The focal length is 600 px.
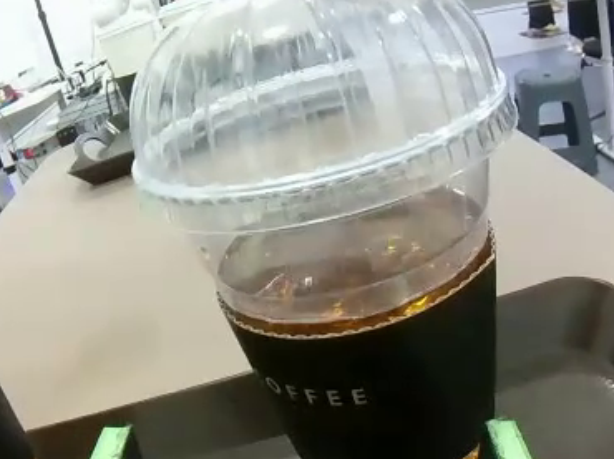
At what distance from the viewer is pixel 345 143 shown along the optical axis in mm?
111

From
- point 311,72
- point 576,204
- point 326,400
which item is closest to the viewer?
point 311,72

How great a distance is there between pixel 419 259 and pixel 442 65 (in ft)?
0.133

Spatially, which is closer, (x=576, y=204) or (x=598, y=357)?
(x=598, y=357)

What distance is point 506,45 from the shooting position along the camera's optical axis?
448.7 centimetres

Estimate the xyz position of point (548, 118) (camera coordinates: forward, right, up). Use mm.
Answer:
(2548, 1087, 514)

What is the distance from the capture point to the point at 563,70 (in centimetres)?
230.5

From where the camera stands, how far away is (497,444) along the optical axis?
117 mm

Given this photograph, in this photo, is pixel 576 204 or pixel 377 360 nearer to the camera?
pixel 377 360

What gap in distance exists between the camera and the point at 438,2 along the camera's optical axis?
0.390 feet

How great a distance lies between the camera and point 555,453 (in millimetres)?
209

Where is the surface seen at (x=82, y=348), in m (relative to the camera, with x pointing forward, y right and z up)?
(0.379, -0.151, -0.079)

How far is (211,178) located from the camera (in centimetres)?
11.6

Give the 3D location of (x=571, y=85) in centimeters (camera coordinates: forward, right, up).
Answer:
(218.0, 104.0, 58.3)

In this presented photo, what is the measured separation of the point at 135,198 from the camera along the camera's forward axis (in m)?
0.624

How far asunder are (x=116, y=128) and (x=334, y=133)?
0.868 metres

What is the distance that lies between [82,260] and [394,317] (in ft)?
1.459

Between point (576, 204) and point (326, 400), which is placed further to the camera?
point (576, 204)

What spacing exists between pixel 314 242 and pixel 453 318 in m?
0.039

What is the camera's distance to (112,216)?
1.955ft

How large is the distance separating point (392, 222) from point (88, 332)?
13.13 inches

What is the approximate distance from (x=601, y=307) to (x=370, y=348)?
168 millimetres

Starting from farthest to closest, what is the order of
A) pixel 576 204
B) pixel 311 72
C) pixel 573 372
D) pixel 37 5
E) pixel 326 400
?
pixel 37 5 → pixel 576 204 → pixel 573 372 → pixel 326 400 → pixel 311 72
